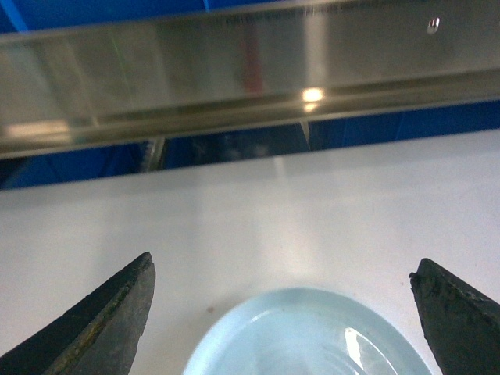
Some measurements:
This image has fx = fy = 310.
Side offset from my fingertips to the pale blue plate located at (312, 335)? right by 0.036 meters
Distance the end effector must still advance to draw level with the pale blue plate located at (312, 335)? 0.080 meters
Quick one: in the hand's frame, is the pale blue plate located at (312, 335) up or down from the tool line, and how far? down by 0.149 meters
